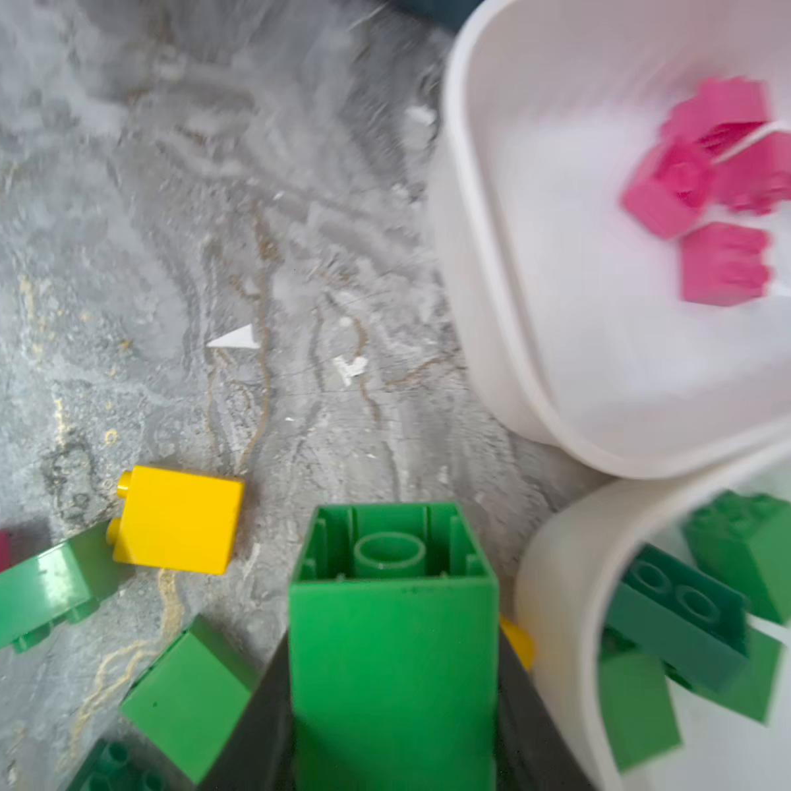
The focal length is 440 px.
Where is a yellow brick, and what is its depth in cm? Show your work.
Pixel: (177, 525)
Endpoints: (122, 513), (235, 529)
Span in the image = √((235 - 122)² + (529 - 513)²) = 114 px
True span ≈ 3.9 cm
Distance = focal length · true span / span in the image = 440 · 3.9 / 114 = 15.1 cm
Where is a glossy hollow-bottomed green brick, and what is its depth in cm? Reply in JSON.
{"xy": [186, 701], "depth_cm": 15.5}
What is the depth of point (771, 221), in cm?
24.1
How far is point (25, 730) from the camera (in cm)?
15.7
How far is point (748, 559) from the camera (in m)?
0.18
